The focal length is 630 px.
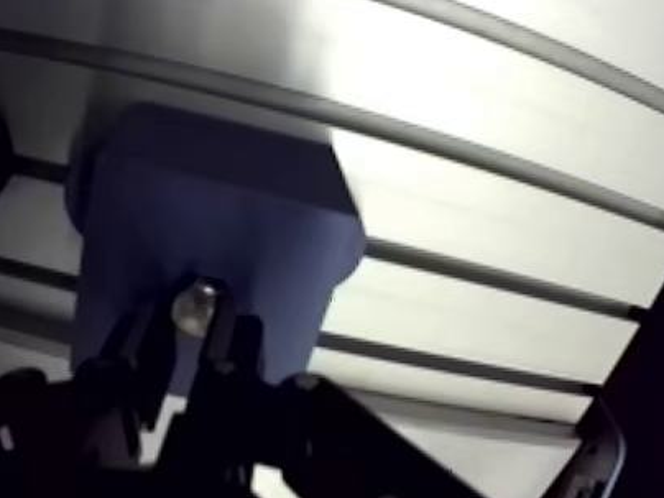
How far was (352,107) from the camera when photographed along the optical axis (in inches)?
9.36

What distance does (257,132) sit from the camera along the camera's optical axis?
8.96 inches

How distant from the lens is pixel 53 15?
0.20 m

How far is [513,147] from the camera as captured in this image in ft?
0.80

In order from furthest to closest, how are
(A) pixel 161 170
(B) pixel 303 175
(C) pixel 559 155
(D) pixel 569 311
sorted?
(D) pixel 569 311
(C) pixel 559 155
(B) pixel 303 175
(A) pixel 161 170

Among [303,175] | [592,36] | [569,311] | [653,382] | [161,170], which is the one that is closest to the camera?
[161,170]

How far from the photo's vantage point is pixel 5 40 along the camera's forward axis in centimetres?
21.3

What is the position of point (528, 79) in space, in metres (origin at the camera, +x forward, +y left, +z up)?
(0.232, -0.077, 0.066)

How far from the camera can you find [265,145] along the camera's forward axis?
0.21 m

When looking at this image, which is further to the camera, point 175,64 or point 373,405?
point 373,405

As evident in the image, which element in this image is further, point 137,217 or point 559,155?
point 559,155

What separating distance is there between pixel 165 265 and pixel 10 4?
0.12 meters

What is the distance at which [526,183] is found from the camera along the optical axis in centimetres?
25.5

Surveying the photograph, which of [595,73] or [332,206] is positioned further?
[595,73]

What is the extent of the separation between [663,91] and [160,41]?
20.7cm

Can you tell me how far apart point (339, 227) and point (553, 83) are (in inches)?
4.61

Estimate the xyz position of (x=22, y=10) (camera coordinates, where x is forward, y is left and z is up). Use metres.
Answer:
(0.202, 0.114, 0.090)

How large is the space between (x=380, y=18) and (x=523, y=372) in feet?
0.63

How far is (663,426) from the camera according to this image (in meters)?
1.77

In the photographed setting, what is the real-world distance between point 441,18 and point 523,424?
210 millimetres

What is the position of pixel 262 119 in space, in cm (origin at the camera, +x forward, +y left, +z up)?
(23.2, 2.6, 4.9)

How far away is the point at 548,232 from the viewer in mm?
264

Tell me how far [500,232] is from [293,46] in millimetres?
116
